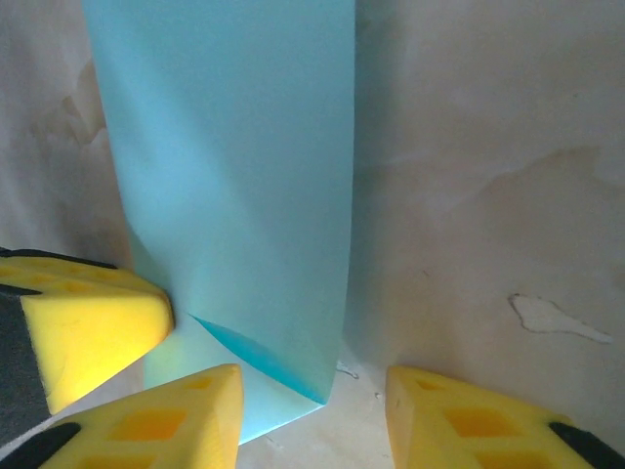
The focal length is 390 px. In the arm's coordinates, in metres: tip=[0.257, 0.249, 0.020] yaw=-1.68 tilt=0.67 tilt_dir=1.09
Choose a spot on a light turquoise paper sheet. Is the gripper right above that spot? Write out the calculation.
Light turquoise paper sheet: pixel (229, 95)
Going straight down, the gripper lands at: (336, 366)
Gap right in the picture ≈ -0.032 m
Gap up in the picture ≈ 0.070 m
Picture right, in the arm's axes = (cos(yaw), sin(yaw)) = (cos(-1.68), sin(-1.68)) = (-0.109, -0.994)
Picture up, in the arm's axes = (-sin(yaw), cos(yaw)) = (0.994, -0.109)
Move = gap right × picture right + gap up × picture up = -0.032 × (-0.109, -0.994) + 0.070 × (0.994, -0.109) = (0.073, 0.024) m
Target = tip + move = (0.257, 0.249) + (0.073, 0.024) = (0.330, 0.273) m
Length of the move = √(0.073² + 0.024²) = 0.077 m
Lined up (within 0.02 m)? 0.077 ≥ 0.02, so no
